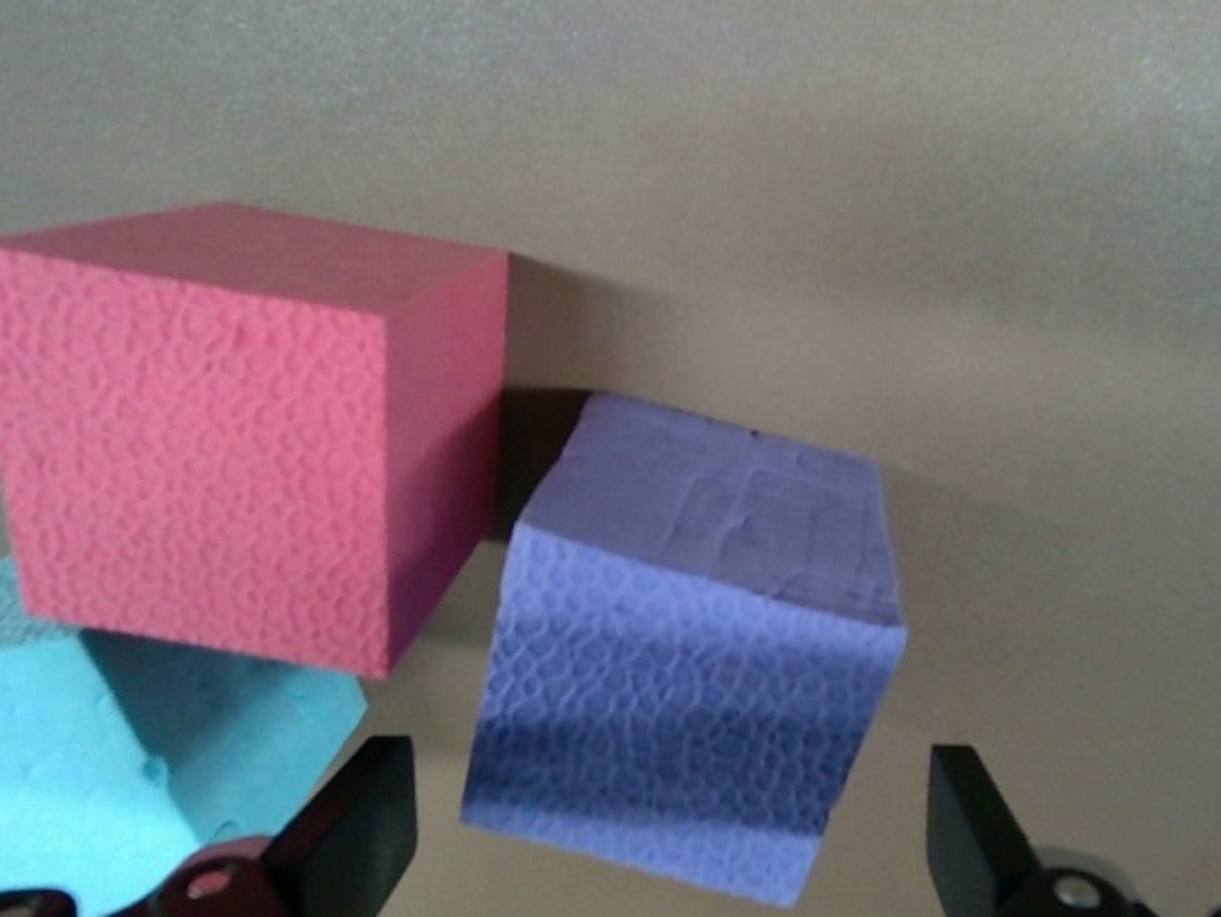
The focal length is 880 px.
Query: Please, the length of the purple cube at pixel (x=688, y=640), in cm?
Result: ~8.2 centimeters
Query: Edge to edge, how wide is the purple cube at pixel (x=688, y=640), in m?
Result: ~0.058 meters
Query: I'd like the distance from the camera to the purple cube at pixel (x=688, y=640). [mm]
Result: ~129 millimeters
